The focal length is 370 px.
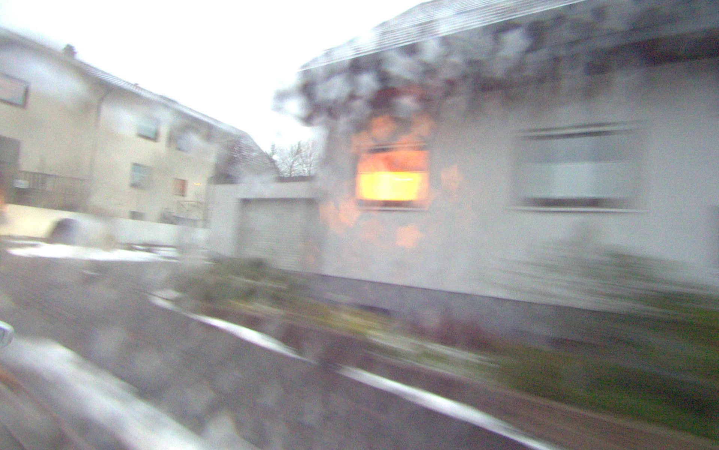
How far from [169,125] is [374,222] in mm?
20672

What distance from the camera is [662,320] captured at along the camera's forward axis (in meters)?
2.67

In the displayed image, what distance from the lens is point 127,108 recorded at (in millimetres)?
19987

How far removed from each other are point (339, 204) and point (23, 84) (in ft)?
66.4

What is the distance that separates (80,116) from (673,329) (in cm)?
2490

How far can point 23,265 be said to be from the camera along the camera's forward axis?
280 inches

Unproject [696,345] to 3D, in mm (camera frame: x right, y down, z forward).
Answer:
(2615, 824, 2881)

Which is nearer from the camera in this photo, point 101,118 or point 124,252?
point 124,252

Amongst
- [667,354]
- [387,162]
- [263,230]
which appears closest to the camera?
[667,354]

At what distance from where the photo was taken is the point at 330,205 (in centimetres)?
661

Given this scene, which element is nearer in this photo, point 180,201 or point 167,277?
point 167,277

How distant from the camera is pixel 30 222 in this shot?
11.3m

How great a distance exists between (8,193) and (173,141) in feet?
45.8

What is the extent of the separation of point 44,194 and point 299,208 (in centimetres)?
818

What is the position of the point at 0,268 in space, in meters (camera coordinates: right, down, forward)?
(-6.40, 0.58, 6.57)

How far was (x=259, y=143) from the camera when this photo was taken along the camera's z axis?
33632mm

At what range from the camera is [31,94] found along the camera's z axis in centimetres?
1781

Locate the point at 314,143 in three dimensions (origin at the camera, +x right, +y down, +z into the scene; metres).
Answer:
(-0.84, -1.60, 6.73)

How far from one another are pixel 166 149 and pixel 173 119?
3071 millimetres

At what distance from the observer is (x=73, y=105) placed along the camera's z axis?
19276mm

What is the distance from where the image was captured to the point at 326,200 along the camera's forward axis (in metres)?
6.64

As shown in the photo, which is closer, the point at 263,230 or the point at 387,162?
the point at 387,162

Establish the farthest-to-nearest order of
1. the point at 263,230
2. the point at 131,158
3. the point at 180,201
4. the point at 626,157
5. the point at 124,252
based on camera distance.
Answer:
the point at 180,201
the point at 131,158
the point at 263,230
the point at 124,252
the point at 626,157
